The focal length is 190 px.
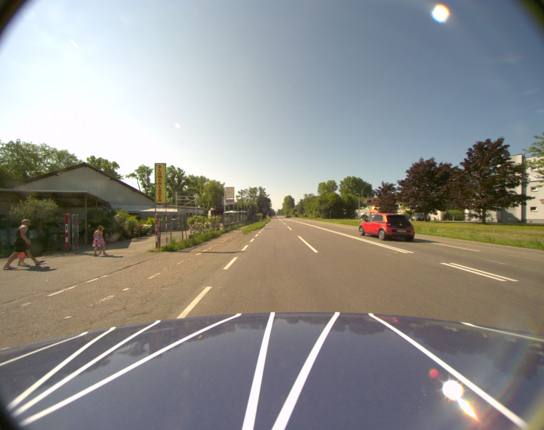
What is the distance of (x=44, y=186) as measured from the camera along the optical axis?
69.6ft

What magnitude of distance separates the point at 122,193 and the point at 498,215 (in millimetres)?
54629

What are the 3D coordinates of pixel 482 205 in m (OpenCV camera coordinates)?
(23.21, -1.25, 21.13)

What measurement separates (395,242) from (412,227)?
2530 millimetres

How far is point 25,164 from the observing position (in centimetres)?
2661

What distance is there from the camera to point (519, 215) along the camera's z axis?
1093 inches

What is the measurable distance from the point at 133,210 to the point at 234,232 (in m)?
13.0

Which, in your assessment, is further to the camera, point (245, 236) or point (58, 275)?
point (245, 236)

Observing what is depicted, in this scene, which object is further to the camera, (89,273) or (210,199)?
(210,199)

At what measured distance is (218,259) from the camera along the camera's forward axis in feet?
25.9

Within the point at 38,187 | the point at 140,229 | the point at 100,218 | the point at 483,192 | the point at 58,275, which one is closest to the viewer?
the point at 58,275

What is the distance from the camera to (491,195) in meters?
21.7

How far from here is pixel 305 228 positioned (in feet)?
72.9

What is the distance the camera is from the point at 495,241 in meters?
10.7

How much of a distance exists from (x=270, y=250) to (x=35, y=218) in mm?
12077

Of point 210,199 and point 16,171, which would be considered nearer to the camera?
point 16,171

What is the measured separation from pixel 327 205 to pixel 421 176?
36.5 m

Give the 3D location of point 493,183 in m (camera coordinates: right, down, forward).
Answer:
(23.53, -3.59, 20.43)

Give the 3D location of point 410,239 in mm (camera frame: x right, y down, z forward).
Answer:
(5990, 988, 8332)

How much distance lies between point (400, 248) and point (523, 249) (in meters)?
5.69

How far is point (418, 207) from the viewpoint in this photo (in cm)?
3053

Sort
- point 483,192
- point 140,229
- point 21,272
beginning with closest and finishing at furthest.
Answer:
point 21,272 < point 140,229 < point 483,192

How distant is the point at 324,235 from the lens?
14.5 meters
